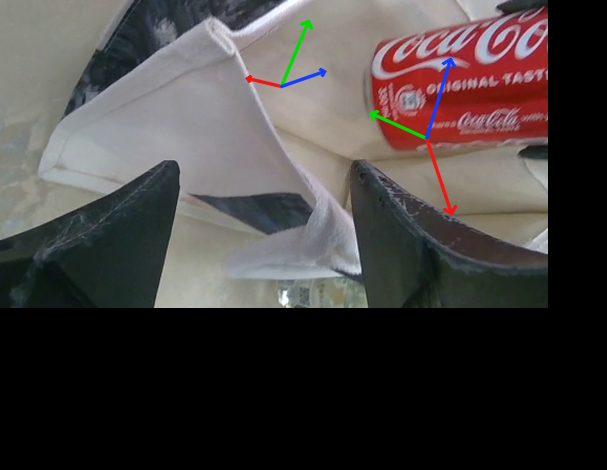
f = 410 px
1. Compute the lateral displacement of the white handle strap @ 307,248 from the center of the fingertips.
Right 1.6 cm
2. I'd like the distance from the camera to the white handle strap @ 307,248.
15.4 cm
